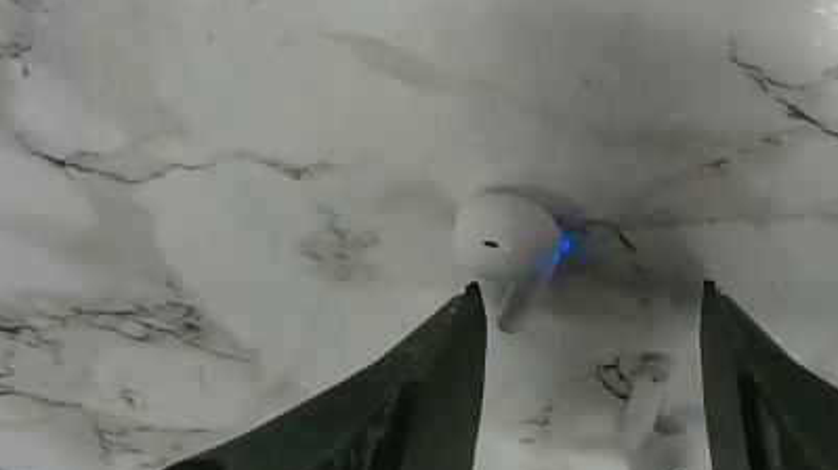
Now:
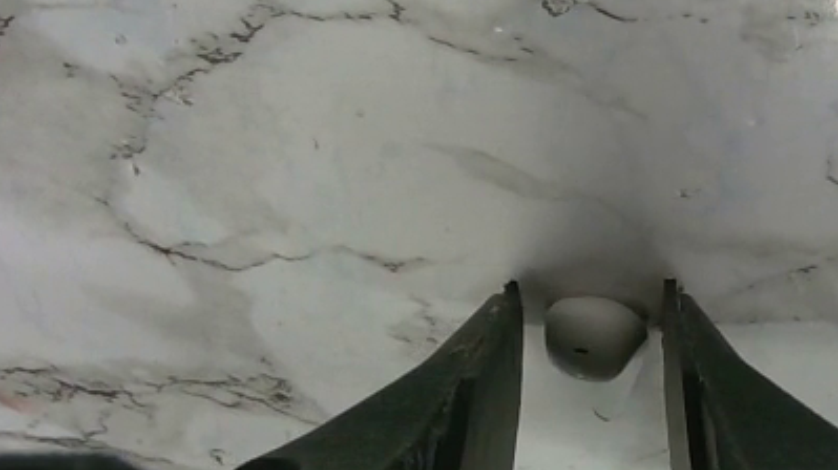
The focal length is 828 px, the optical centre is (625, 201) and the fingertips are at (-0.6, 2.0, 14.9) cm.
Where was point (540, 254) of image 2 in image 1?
[446, 154]
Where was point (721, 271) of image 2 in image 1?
[633, 168]
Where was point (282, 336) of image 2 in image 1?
[188, 257]
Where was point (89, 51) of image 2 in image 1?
out of view
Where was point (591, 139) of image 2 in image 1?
[490, 22]
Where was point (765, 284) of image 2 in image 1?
[677, 181]
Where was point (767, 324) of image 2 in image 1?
[684, 227]
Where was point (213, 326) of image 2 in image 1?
[115, 248]
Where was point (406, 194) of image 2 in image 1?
[305, 90]
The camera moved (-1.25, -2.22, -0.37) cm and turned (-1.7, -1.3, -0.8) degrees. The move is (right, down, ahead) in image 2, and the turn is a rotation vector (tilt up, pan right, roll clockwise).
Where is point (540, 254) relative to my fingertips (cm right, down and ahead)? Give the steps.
Match in image 1: (446, 154)
Lens distortion: small
With the camera's turn undone = (446, 154) rotated by (1.7, 1.3, 0.8) degrees = (466, 127)
Shift in y = 127 - 254 = -127 px
Pixels from centre = 127 - 201 = -74 px
Depth = (focal length * move down - pixels from centre * move ahead) / shift = (828 * (-2.22) - (-74) * (-0.37)) / (-127) = (-1838.16 - 27.38) / (-127) = -1865.54 / (-127) = 14.7 cm
Right of the camera = (x - centre x) * depth / focal length = (540 - 625) * 14.7 / 828 = -1.5 cm
Down from the camera = (y - centre y) * depth / focal length = (254 - 201) * 14.7 / 828 = 0.9 cm
Offset = (right, down, depth) - fingertips = (-1.5, 0.9, 14.7) - (-0.6, 2.0, 14.9) = (-0.9, -1.1, -0.2) cm
Between the fingers? maybe
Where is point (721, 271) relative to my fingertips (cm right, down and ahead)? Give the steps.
Match in image 1: (633, 168)
Lens distortion: small
With the camera's turn undone = (633, 168) rotated by (1.7, 1.3, 0.8) degrees = (652, 144)
Shift in y = 144 - 271 = -127 px
Pixels from centre = 144 - 201 = -57 px
Depth = (focal length * move down - pixels from centre * move ahead) / shift = (828 * (-2.22) - (-57) * (-0.37)) / (-127) = (-1838.16 - 21.09) / (-127) = -1859.25 / (-127) = 14.6 cm
Right of the camera = (x - centre x) * depth / focal length = (721 - 625) * 14.6 / 828 = 1.7 cm
Down from the camera = (y - centre y) * depth / focal length = (271 - 201) * 14.6 / 828 = 1.2 cm
Offset = (right, down, depth) - fingertips = (1.7, 1.2, 14.6) - (-0.6, 2.0, 14.9) = (2.3, -0.8, -0.3) cm
Between the fingers? maybe
